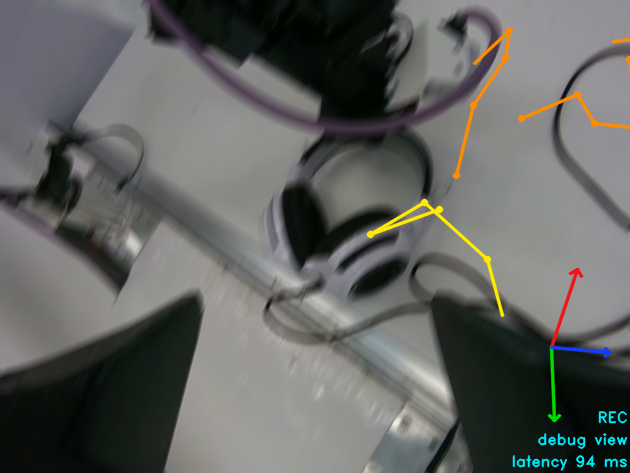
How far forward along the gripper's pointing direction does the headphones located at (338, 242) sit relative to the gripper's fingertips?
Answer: about 6.0 inches
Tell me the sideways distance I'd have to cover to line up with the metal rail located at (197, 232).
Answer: left: 6.5 inches
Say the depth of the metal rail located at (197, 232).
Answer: about 21.0 inches
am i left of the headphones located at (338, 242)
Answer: yes
